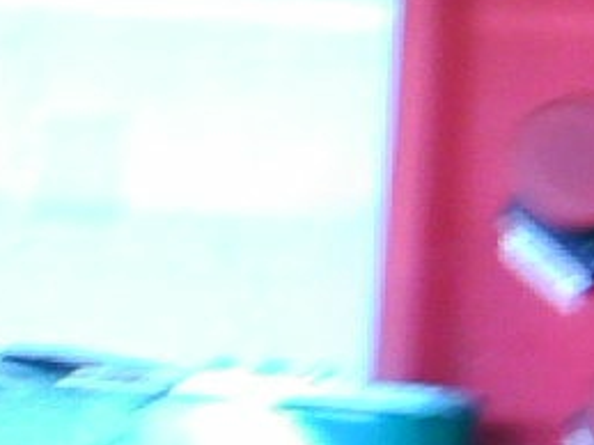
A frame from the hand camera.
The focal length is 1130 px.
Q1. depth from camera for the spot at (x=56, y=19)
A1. 42.9 cm

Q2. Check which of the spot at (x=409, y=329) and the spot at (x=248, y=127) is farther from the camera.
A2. the spot at (x=248, y=127)

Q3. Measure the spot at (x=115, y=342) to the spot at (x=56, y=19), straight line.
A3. 12.4 cm

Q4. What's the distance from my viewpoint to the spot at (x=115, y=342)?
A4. 38.8 cm

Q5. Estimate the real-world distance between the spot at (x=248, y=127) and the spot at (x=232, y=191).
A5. 2.4 cm

